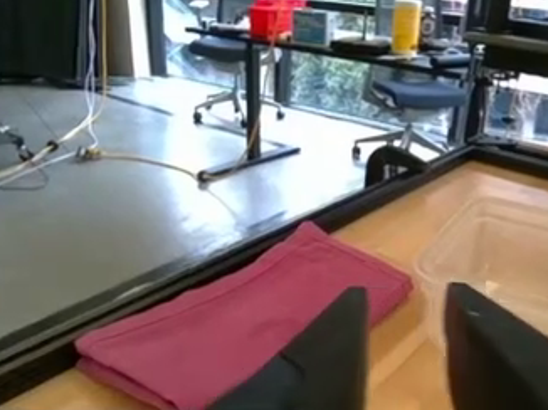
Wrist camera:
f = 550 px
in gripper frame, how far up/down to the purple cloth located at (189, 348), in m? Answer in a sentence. It's 0.139 metres down.
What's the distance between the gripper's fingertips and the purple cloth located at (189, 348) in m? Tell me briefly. 0.270 metres.
